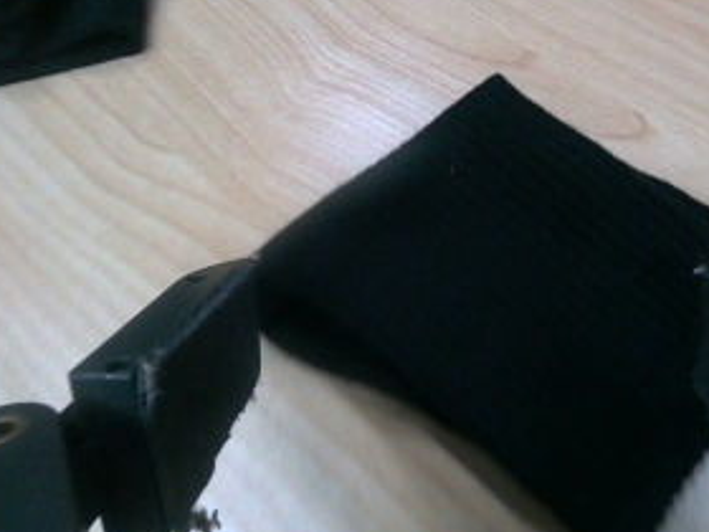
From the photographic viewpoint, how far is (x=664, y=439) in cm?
11.5

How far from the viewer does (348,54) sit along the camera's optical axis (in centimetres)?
18.0

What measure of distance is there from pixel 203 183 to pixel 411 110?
6.6 cm

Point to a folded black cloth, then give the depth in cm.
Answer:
[505,315], 13.3 cm

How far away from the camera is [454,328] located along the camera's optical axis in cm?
13.4

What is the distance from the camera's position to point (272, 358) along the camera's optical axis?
0.144 metres

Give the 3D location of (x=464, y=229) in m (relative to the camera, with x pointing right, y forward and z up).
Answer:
(0.029, 0.144, 0.010)

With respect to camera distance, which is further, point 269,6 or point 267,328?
point 269,6

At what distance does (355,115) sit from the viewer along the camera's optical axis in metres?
0.170

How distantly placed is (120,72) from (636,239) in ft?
0.562

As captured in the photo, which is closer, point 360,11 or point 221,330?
point 221,330

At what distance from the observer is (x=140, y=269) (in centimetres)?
16.2

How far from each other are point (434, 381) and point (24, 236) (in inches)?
5.07

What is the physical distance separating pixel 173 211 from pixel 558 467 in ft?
0.411

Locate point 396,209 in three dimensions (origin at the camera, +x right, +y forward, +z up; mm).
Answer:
(12, 150, 16)

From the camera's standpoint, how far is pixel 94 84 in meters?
0.194

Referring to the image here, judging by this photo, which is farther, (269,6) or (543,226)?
(269,6)

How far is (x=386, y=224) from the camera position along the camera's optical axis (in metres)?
0.149
